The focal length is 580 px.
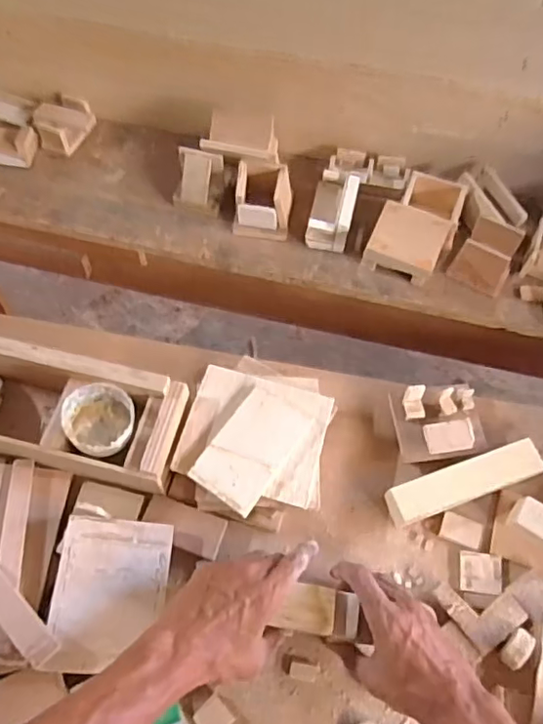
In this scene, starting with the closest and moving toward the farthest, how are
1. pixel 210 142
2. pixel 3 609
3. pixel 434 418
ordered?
1. pixel 3 609
2. pixel 434 418
3. pixel 210 142

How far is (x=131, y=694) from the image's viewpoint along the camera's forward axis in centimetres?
40.0

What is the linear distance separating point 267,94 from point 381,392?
405 mm

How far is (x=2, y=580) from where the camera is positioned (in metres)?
0.518

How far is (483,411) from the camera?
2.155 feet

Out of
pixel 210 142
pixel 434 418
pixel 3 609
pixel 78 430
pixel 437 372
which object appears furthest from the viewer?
pixel 437 372

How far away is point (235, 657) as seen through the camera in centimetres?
46.1

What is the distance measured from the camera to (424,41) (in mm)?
652

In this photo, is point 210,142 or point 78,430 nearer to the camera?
point 78,430

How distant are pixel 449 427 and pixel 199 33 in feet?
1.772

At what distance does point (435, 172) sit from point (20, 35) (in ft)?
1.867

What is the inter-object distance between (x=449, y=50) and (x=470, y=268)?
24.4cm

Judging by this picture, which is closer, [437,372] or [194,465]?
[194,465]

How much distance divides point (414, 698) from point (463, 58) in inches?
25.23

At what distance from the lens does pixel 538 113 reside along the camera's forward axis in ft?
2.211

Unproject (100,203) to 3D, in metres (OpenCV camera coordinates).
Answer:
(-0.225, -0.209, 0.761)

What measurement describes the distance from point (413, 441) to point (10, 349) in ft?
1.417

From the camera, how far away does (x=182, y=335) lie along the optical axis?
5.243 ft

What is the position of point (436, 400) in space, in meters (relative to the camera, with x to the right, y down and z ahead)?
(0.179, 0.042, 0.631)

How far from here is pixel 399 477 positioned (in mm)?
631

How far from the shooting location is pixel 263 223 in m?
0.720

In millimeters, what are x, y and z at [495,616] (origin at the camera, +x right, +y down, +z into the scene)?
(212, 240, 547)
